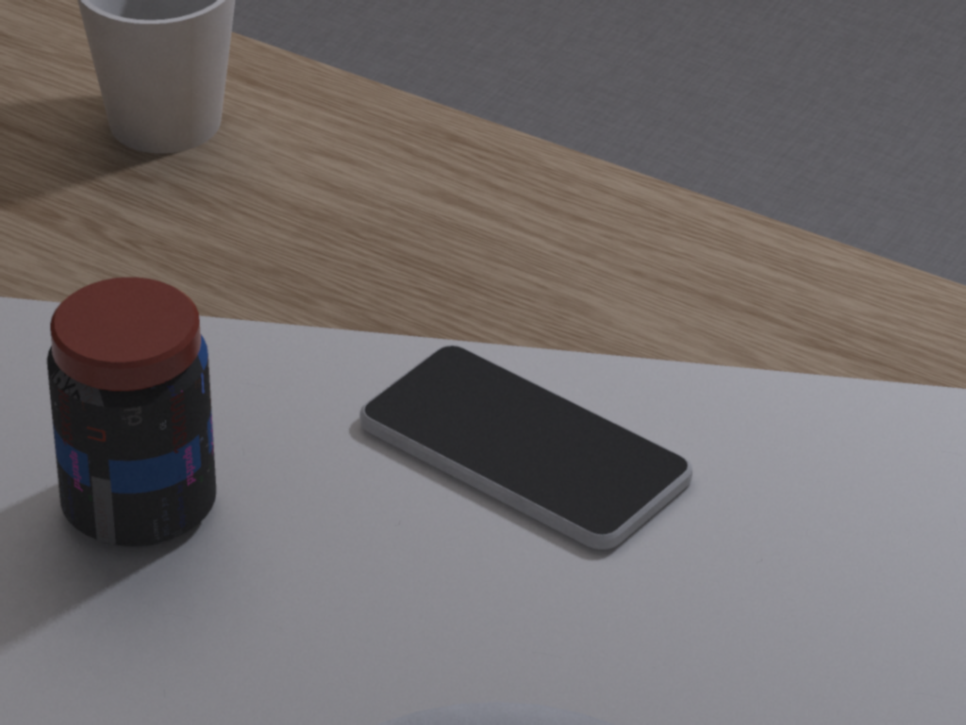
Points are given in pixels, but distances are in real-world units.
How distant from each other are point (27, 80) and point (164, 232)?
15.1 centimetres

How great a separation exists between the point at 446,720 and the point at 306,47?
75.83 inches

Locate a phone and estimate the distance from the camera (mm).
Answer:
(526, 446), 1562 mm

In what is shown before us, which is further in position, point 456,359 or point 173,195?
point 173,195

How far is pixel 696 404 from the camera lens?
5.242ft

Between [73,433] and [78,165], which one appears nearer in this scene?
[73,433]

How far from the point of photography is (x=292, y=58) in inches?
71.59

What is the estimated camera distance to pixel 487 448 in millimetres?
1561

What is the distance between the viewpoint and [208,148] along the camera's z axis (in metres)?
1.755

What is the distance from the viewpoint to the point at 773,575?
4.948 feet

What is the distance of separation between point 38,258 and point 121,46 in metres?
0.110

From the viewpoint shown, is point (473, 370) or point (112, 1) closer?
point (473, 370)

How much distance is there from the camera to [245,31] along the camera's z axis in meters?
3.309

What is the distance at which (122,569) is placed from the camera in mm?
1511

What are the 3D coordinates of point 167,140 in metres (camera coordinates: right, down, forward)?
(-0.153, -0.108, 1.746)

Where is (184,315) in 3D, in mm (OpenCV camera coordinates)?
(-123, -19, 1484)

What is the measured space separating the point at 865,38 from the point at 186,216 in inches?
66.10

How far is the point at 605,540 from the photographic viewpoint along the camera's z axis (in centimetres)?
151.6
